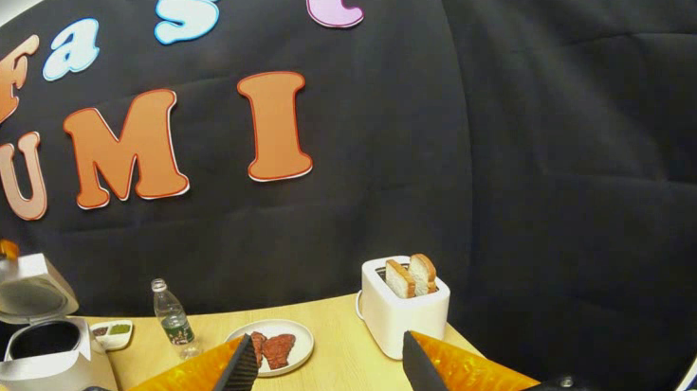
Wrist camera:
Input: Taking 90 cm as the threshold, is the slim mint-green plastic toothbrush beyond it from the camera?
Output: I can't tell, because I don't see any slim mint-green plastic toothbrush.
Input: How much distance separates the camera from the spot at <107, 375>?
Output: Approx. 34.1 cm.
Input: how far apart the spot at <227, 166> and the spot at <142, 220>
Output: Approx. 29.8 cm.
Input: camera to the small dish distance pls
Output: Approx. 57.7 cm.
